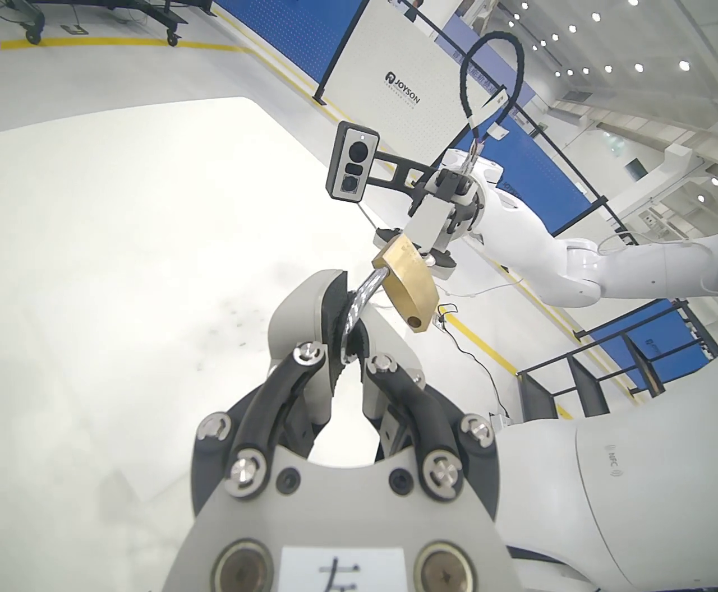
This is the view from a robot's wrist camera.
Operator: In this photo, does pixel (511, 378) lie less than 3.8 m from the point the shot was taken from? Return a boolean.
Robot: True
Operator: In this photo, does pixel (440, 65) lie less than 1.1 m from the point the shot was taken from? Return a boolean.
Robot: False
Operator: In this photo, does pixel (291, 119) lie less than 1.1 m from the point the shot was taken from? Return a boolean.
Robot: False
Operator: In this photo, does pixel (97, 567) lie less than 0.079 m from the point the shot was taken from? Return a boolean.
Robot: False
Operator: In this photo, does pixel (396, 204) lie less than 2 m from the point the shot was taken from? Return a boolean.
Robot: False
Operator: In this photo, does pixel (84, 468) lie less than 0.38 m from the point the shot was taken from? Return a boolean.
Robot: True
